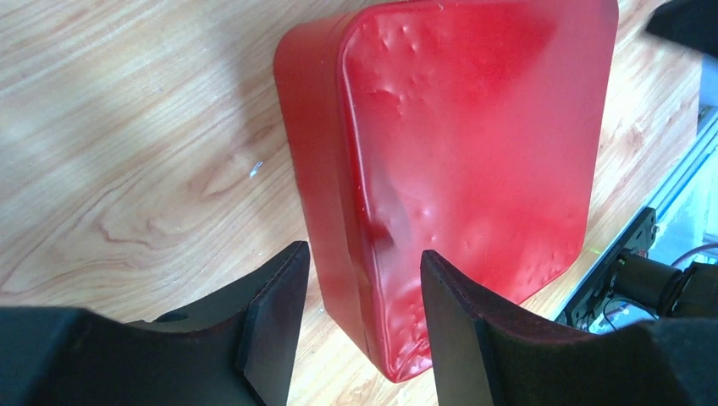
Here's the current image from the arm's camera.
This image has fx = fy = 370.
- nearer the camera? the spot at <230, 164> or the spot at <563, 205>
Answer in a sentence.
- The spot at <230, 164> is nearer the lens.
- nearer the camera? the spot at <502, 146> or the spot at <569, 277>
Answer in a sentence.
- The spot at <502, 146> is nearer the lens.
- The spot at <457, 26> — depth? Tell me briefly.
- Roughly 0.144 m from the viewpoint.
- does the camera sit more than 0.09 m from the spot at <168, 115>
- yep
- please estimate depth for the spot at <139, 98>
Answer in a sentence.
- That's 0.150 m.
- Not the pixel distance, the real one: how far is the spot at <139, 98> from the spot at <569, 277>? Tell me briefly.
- Straight line: 0.445 m.
